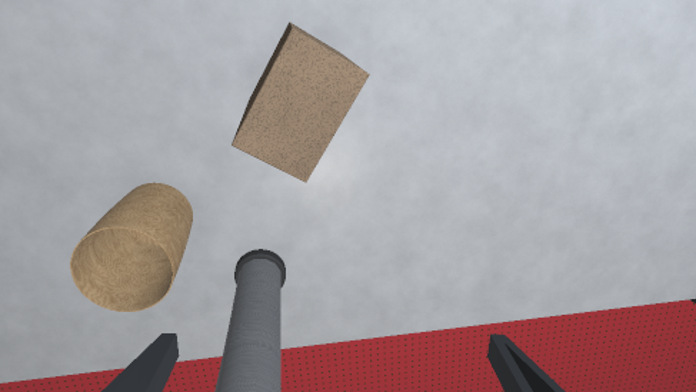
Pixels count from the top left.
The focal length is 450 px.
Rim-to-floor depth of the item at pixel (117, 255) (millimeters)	170
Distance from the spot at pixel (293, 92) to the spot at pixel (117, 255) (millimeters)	438
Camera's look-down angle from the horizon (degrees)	66
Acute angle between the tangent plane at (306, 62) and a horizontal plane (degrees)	0
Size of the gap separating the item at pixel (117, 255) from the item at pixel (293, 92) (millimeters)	187
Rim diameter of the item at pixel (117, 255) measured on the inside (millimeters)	126
